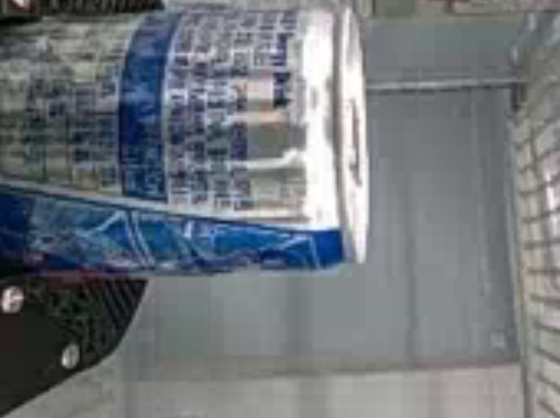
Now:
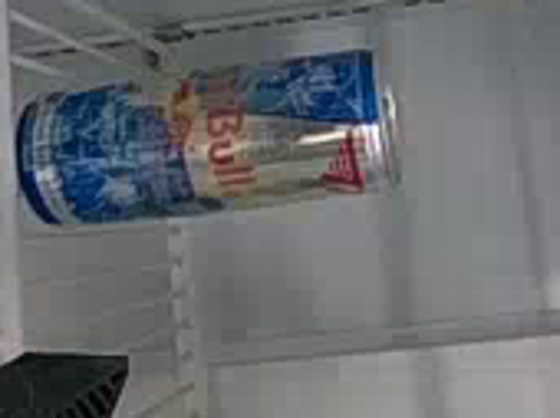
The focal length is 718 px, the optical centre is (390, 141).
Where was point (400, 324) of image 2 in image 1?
[294, 357]
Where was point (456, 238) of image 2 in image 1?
[346, 287]
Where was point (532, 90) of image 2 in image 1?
[416, 171]
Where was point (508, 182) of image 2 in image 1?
[392, 244]
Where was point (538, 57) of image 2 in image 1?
[423, 145]
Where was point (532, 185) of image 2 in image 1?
[410, 248]
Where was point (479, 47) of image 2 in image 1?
[376, 133]
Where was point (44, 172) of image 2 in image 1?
hidden
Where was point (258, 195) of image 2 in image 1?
hidden
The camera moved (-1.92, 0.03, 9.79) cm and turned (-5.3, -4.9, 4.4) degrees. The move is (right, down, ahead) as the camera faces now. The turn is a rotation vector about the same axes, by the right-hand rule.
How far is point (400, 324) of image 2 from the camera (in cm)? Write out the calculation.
Match in image 1: (294, 357)
Lens distortion: small
Corrected for the turn = (294, 357) rotated by (5.3, 4.9, -4.4) degrees = (371, 289)
Disparity in y = 289 − 324 = -35 px
Pixels from centre = 289 − 141 = 148 px
Depth = (focal length × move down − pixels from centre × move ahead) ÷ disparity = (718 × 0.03 − 148 × 9.79) ÷ (-35) = (21.54 − 1448.92) ÷ (-35) = -1427.38 ÷ (-35) = 40.8 cm
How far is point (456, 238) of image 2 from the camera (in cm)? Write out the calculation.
Match in image 1: (346, 287)
Lens distortion: small
Corrected for the turn = (346, 287) rotated by (5.3, 4.9, -4.4) degrees = (416, 219)
Disparity in x = 416 − 456 = -40 px
Pixels from centre = 416 − 390 = 26 px
Depth = (focal length × move right − pixels from centre × move ahead) ÷ disparity = (718 × (-1.92) − 26 × 9.79) ÷ (-40) = (-1378.56 − 254.54) ÷ (-40) = -1633.1 ÷ (-40) = 40.8 cm
